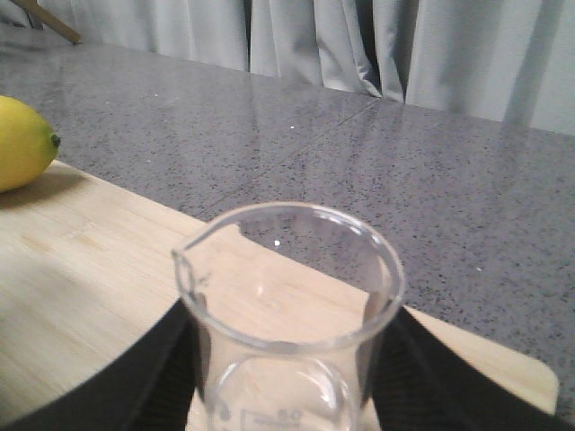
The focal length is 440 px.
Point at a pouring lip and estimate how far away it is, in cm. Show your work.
Location: (382, 318)
Edges: (181, 295), (399, 260)
Span in the image = sqrt((399 - 181)^2 + (295 - 260)^2) = 221 px
Physical span: about 5.1 cm
Depth = focal length * physical span / span in the image = 440 * 5.1 / 221 = 10.2 cm
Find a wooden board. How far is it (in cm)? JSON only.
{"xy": [86, 267], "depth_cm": 22.6}
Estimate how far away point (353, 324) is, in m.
0.151
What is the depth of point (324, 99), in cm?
52.1
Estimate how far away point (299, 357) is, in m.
0.085
